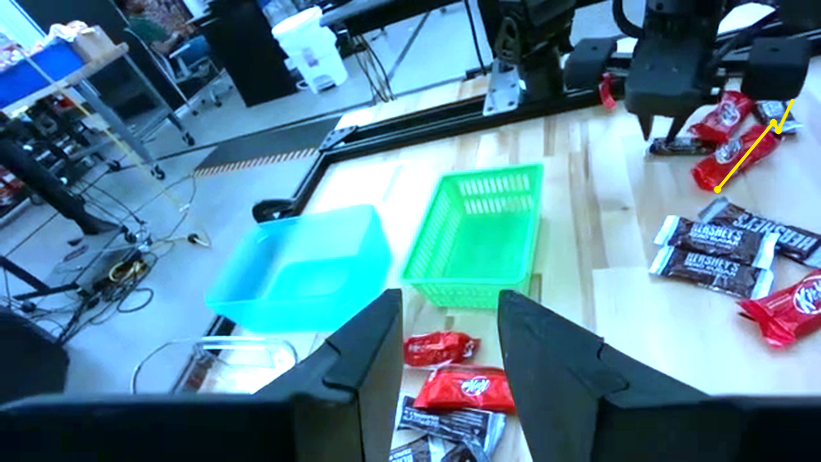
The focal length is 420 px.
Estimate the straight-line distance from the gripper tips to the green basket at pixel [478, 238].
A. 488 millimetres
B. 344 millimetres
B. 344 millimetres
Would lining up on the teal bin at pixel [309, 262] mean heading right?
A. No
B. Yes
A. No
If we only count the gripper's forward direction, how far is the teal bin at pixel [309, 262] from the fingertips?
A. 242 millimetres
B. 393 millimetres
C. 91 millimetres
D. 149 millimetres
B. 393 millimetres
